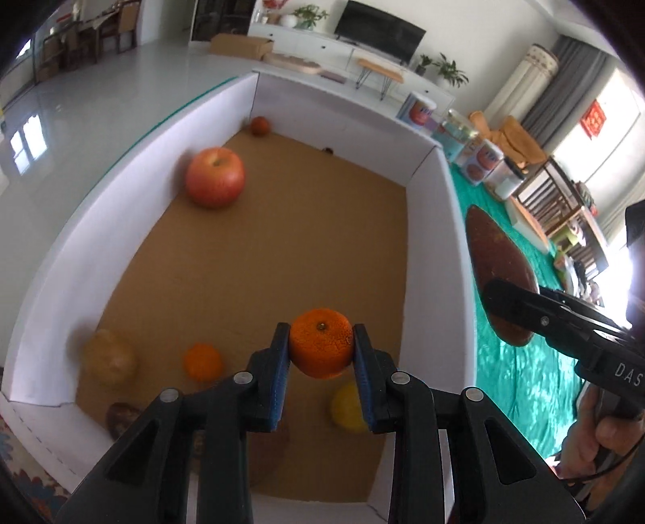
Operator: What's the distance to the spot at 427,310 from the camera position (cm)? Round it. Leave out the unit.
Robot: 22
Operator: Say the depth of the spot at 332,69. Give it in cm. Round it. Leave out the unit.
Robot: 203
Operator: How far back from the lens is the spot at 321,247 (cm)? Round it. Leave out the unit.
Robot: 27
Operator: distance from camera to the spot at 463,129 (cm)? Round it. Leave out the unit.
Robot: 43
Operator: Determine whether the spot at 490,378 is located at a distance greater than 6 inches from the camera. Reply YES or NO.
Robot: YES.
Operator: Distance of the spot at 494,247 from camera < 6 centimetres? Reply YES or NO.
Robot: NO.
